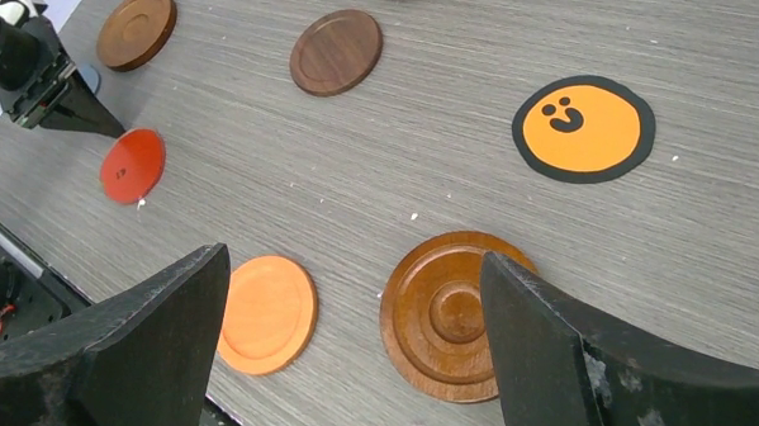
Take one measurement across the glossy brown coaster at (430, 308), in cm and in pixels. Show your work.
Real size ≈ 10.6 cm
Opposite edges: (425, 392), (474, 233)
Size in the image = √((474 − 425)² + (392 − 233)²) = 166 px
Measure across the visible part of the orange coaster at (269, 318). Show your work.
Real size ≈ 8.7 cm
Opposite edges: (258, 375), (281, 257)
Size in the image = √((281 − 258)² + (375 − 257)²) = 120 px
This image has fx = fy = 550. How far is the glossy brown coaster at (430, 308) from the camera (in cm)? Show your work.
Distance from the camera = focal length × real size ÷ size in the image = 550 × 10.6 ÷ 166 = 35.1 cm
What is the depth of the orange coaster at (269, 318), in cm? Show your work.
Distance from the camera = focal length × real size ÷ size in the image = 550 × 8.7 ÷ 120 = 39.9 cm
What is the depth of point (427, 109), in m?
0.431
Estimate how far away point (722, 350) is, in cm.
29.4
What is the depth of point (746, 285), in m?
0.300
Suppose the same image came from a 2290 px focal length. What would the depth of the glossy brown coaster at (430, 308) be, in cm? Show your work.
Distance from the camera = focal length × real size ÷ size in the image = 2290 × 10.6 ÷ 166 = 146.2 cm
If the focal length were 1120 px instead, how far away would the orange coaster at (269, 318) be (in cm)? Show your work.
Distance from the camera = focal length × real size ÷ size in the image = 1120 × 8.7 ÷ 120 = 81.2 cm
